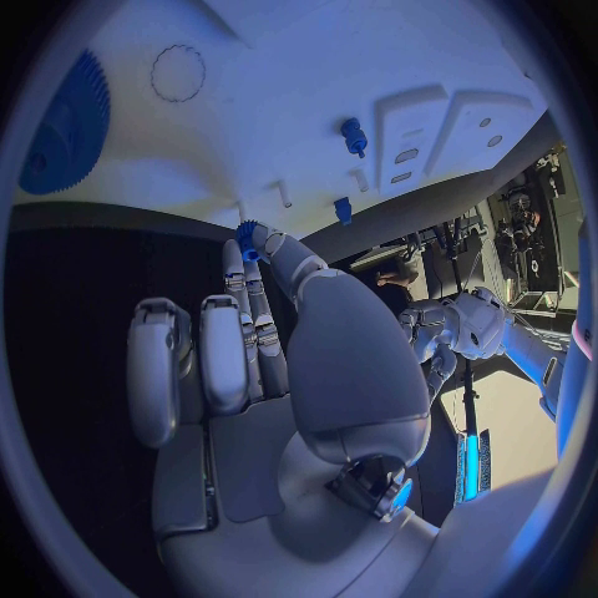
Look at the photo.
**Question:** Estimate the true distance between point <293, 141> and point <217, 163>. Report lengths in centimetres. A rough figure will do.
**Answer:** It comes to 5 cm.

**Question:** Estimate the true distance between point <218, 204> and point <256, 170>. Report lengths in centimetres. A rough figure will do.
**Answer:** It comes to 5 cm.

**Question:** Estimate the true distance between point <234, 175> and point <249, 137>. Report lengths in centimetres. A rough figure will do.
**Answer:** It comes to 3 cm.

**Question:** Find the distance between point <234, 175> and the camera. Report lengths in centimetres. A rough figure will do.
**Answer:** Roughly 11 cm from the viewpoint.

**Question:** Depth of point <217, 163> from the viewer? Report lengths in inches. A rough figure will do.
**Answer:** 4 in.

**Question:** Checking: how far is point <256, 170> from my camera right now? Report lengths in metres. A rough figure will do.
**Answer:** Approximately 0.11 m.

